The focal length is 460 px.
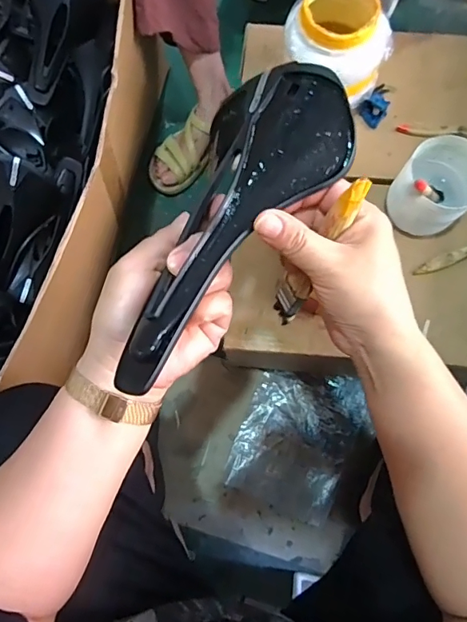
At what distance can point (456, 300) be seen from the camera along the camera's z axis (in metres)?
0.59

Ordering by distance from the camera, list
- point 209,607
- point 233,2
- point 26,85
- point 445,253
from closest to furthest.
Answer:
point 209,607
point 445,253
point 26,85
point 233,2

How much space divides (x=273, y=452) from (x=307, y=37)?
2.039 ft

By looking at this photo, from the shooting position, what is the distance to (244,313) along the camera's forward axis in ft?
1.97

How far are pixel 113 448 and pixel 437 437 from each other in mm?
203

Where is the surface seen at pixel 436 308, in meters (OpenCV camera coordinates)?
(0.264, -0.004, 0.598)

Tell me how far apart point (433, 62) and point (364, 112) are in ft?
0.42

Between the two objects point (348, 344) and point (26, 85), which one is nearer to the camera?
point (348, 344)

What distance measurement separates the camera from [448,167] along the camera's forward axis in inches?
23.03

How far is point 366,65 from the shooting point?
1.922 feet

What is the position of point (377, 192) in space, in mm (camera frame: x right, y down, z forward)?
(193, -159, 613)

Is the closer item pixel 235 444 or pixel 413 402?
pixel 413 402

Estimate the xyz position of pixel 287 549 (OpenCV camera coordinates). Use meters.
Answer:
(0.089, 0.394, 0.757)

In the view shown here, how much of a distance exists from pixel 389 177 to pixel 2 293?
0.59m

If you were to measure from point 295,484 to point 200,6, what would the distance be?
30.56 inches

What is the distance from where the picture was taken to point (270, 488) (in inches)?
30.74

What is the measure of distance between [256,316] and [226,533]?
0.40m

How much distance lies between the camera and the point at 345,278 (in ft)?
0.90

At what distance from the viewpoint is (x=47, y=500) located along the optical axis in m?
0.29

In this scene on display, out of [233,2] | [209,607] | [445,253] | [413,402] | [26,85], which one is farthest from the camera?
[233,2]

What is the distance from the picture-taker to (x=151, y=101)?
2.919 feet

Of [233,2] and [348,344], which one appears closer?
[348,344]

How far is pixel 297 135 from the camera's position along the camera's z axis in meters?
0.30
